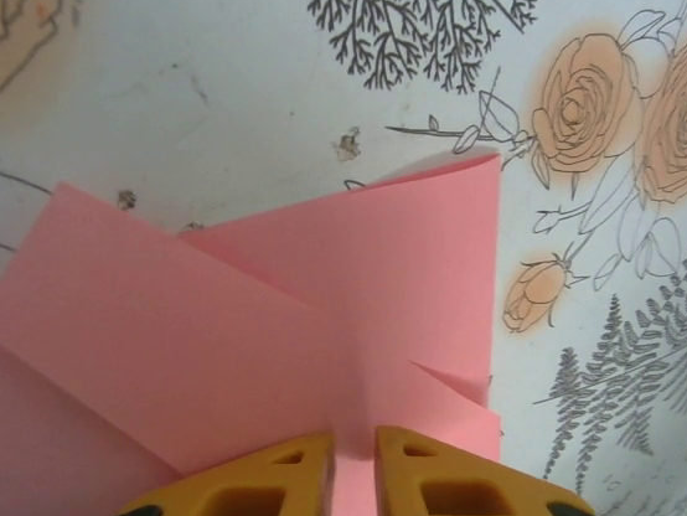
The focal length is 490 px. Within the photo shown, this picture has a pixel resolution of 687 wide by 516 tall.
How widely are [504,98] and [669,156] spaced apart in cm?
5.9

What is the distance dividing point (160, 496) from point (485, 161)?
2.91 inches

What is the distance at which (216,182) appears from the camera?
0.211 ft

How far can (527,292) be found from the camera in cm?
10.7

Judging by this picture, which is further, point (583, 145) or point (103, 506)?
point (583, 145)

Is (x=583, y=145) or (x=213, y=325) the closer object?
(x=213, y=325)

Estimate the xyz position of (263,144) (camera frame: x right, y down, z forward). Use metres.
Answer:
(-0.011, -0.015, 0.066)

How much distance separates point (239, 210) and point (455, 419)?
0.070 m

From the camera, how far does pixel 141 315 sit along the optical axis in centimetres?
6.5

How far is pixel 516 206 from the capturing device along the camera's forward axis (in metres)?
0.095

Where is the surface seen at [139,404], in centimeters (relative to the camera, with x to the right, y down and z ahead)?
(-2.9, 2.1, 6.9)

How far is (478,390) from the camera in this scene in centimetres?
10.9

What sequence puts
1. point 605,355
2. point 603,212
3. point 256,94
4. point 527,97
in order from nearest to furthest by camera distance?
point 256,94 < point 527,97 < point 603,212 < point 605,355

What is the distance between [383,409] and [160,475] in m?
0.041

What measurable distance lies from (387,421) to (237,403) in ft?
0.108

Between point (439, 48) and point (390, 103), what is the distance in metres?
0.012

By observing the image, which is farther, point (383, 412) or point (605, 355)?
point (605, 355)

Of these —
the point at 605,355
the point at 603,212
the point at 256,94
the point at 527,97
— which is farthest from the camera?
the point at 605,355

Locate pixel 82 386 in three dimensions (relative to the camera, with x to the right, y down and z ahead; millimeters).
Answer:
(-35, 17, 64)

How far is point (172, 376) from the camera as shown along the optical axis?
0.228ft

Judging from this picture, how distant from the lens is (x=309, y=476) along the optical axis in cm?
7.1

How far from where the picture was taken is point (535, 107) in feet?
0.290

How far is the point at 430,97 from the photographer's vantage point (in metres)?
0.077
